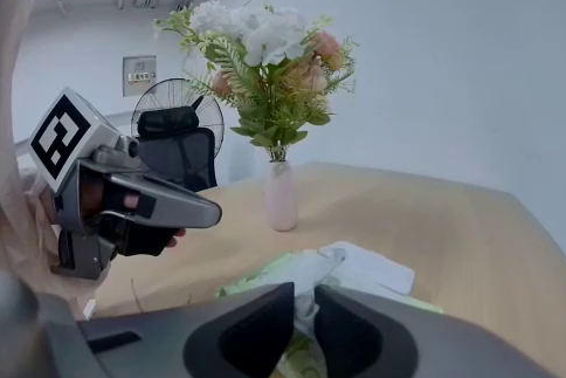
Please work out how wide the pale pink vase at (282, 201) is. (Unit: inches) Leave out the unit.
2.2
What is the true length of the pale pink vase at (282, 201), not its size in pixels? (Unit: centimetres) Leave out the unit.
12.1
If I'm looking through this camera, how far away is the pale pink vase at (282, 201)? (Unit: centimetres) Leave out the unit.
29.4
